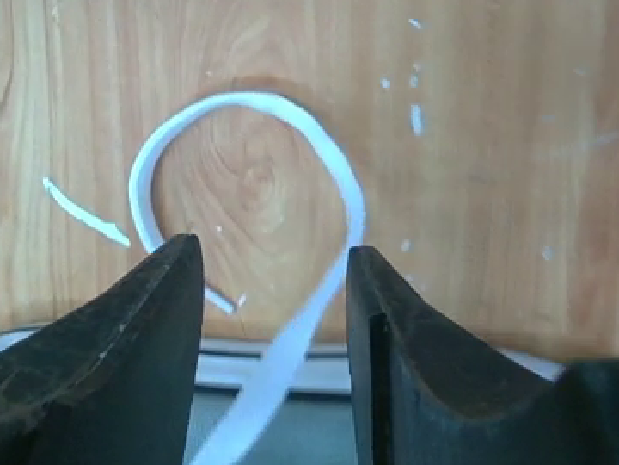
Prompt: Is the surface at <18, 74> further back in the scene than the surface at <129, 286>? Write 1 for yes and 0 for no.
Response: 1

Prompt: Kindly provide the distance between the surface at <129, 286> and the surface at <485, 195>. A rough figure will do.
Response: roughly 12 centimetres

Prompt: camera to the surface at <86, 2> distance pls
A rough figure will do.
Response: roughly 20 centimetres

Prompt: Report the depth value at the surface at <485, 195>. A rough figure will do.
Response: roughly 21 centimetres

Prompt: How far do you reckon the surface at <525, 140> is from the surface at <312, 288>? A rough figure will do.
Response: roughly 8 centimetres

Prompt: what depth is the surface at <312, 288> at
A rough figure will do.
Response: roughly 23 centimetres

Prompt: Give the depth of the surface at <564, 147> relative to the camera. A rough figure will do.
Response: roughly 20 centimetres

Prompt: Find the distance between the surface at <525, 140> and the camera. A rough figure will do.
Response: roughly 20 centimetres

